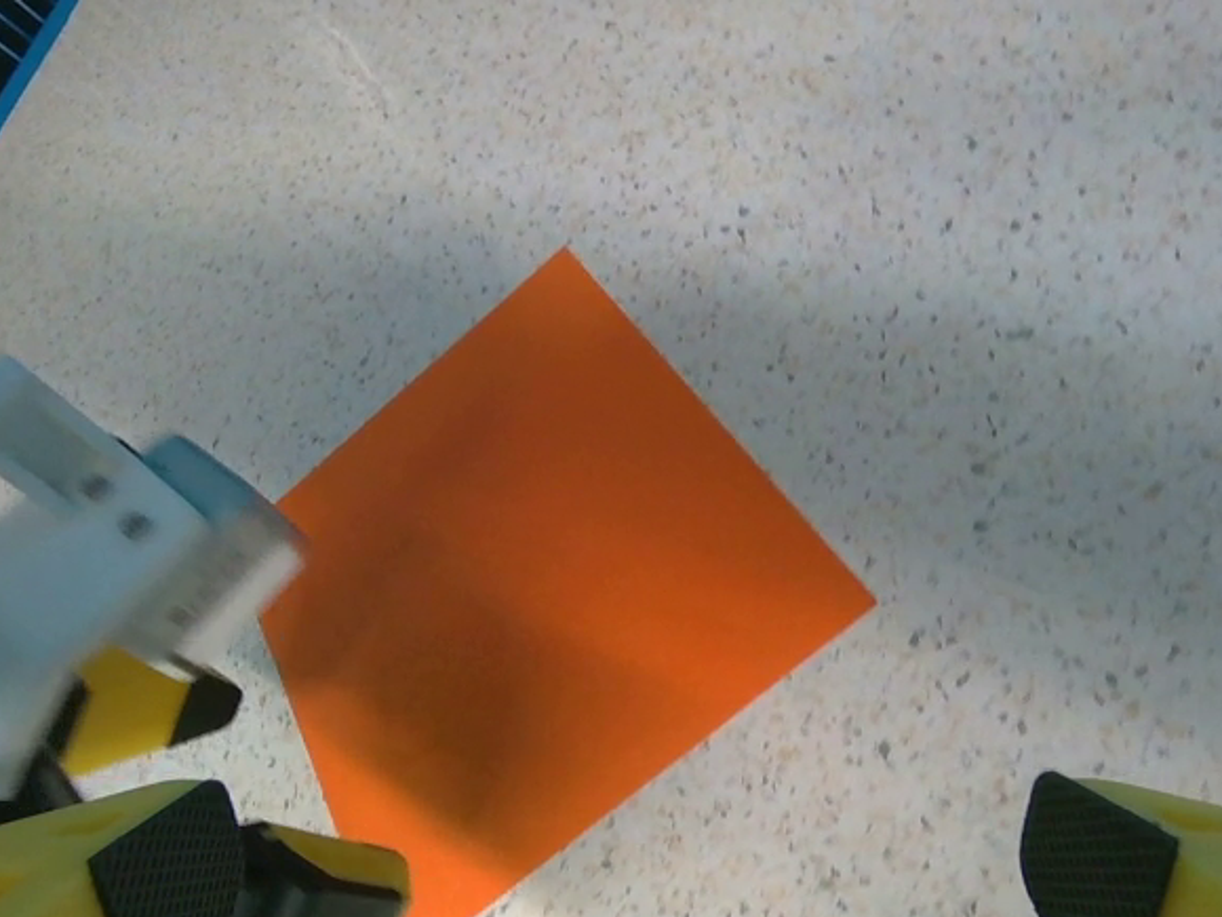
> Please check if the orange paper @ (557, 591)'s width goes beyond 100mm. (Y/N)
Y.
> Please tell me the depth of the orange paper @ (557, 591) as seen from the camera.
Approximately 28.0cm.
